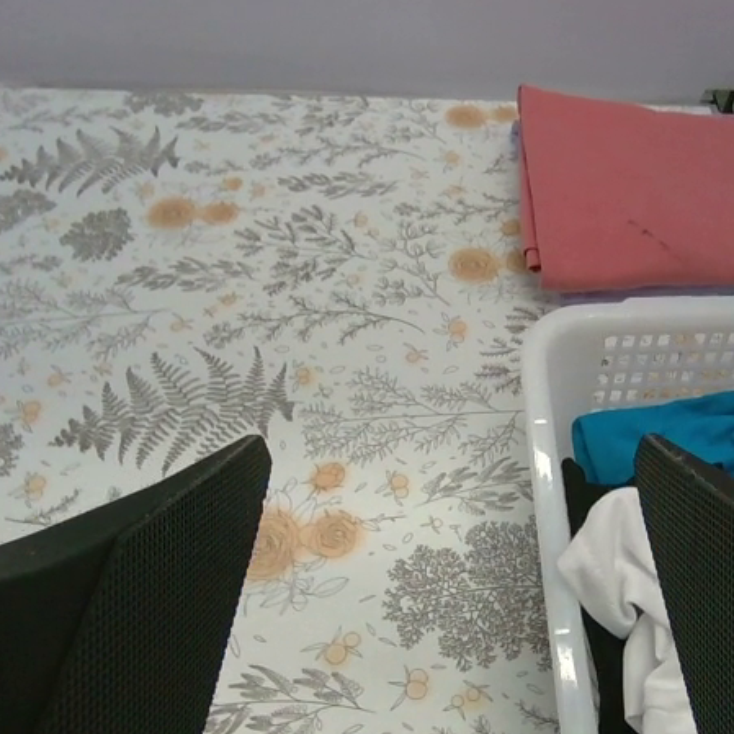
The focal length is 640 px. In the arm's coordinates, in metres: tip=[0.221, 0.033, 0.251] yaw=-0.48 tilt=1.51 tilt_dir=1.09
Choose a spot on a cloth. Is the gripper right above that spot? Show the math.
Cloth: at (640, 196)
Spot straight below the gripper: (448, 668)
Error right in the picture ~ 0.144 m
Error up in the picture ~ 0.322 m
Picture right, in the arm's axes = (cos(yaw), sin(yaw)) = (cos(-0.48), sin(-0.48)) = (0.887, -0.462)
Picture up, in the arm's axes = (-sin(yaw), cos(yaw)) = (0.462, 0.887)
Move = error right * picture right + error up * picture up = 0.144 * (0.887, -0.462) + 0.322 * (0.462, 0.887) = (0.276, 0.219) m
Goal = tip + move = (0.221, 0.033) + (0.276, 0.219) = (0.497, 0.252) m
Distance to move = sqrt(0.276**2 + 0.219**2) = 0.352 m
Lined up (within 0.02 m)? 0.352 >= 0.02, so no
